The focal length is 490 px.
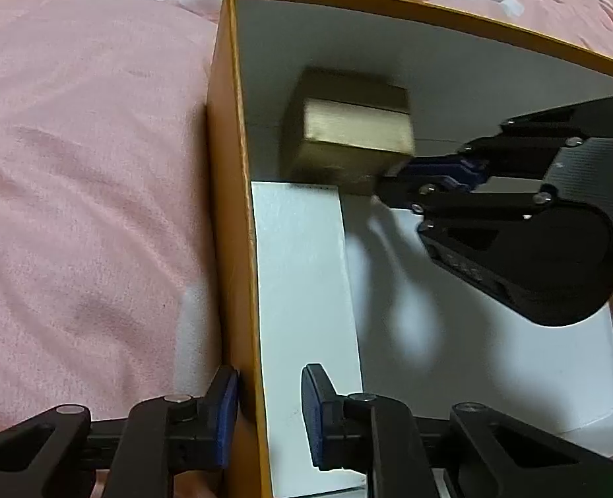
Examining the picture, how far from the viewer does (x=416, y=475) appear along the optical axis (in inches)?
2.86

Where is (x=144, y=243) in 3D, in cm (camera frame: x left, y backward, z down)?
(6.6, -19.4, -0.2)

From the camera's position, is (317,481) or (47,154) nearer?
(47,154)

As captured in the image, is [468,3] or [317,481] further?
[468,3]

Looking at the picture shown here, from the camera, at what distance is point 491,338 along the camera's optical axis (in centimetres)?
28.8

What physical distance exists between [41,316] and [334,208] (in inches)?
6.25

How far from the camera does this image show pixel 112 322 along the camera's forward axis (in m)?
0.168

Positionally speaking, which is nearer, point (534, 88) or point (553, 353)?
point (534, 88)

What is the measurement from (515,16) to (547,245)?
0.529 meters

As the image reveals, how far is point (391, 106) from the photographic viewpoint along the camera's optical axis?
0.249 m

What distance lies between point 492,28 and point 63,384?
0.244 m

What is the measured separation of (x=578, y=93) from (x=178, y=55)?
0.814ft

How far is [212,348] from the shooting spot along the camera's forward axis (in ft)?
0.651

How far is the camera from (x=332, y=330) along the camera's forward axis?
0.780ft

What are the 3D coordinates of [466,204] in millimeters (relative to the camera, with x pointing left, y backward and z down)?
(-67, -198, -19)

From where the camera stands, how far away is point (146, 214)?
198mm

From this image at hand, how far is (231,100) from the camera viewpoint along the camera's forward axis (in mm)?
177

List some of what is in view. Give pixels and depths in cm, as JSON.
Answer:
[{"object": "orange-rimmed cardboard box", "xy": [436, 12], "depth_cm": 20.7}, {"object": "flat white box", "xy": [304, 295], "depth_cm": 23.9}, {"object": "gold box", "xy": [350, 129], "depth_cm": 23.7}]
